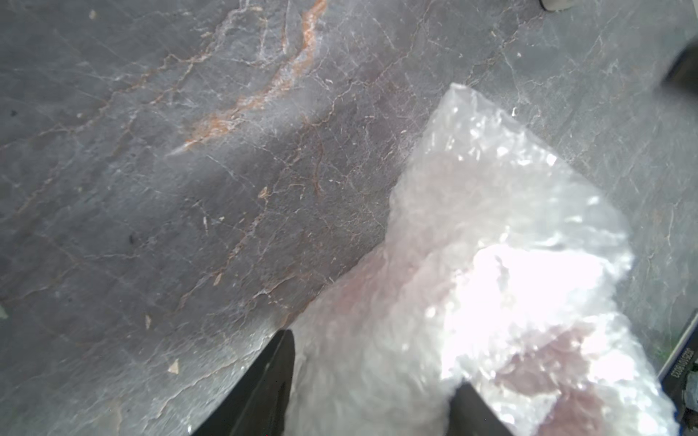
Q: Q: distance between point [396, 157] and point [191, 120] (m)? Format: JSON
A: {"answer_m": 0.11}
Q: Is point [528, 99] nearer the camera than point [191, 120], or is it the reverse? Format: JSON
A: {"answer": "point [191, 120]"}
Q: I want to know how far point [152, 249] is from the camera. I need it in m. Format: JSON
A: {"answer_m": 0.11}
